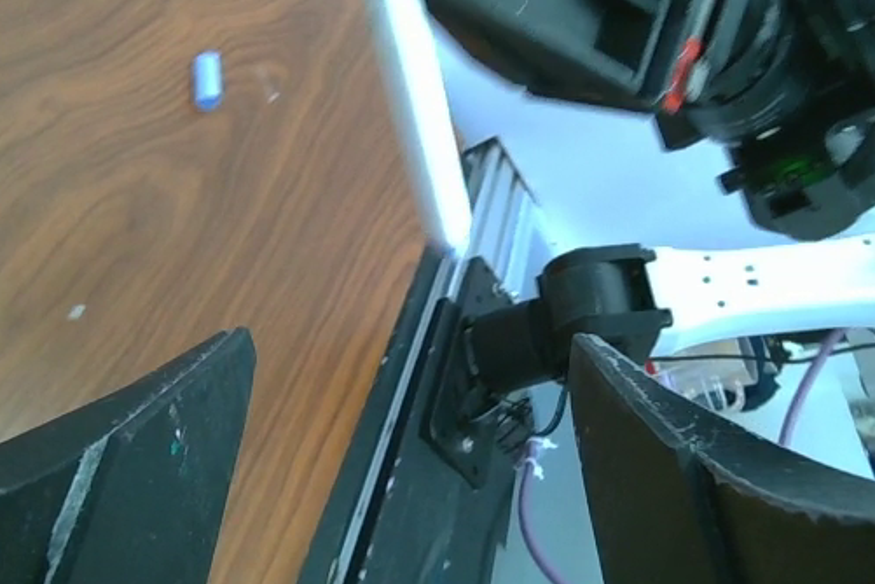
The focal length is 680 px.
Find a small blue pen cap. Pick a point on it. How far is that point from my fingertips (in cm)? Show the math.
Where the fingertips would meet: pixel (408, 349), depth ~ 14.8 cm
Small blue pen cap: pixel (208, 63), depth ~ 38.7 cm
Forward = object depth - fingertip depth = 38.7 - 14.8 = 23.9 cm
Right of the fingertips ~ -12.7 cm
Down from the fingertips ~ -12.3 cm
Straight-line distance = sqrt(forward**2 + right**2 + down**2) = sqrt(23.9**2 + (-12.7)**2 + (-12.3)**2) = 29.7 cm
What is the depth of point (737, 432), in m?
0.09
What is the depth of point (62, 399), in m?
0.26
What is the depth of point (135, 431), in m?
0.09
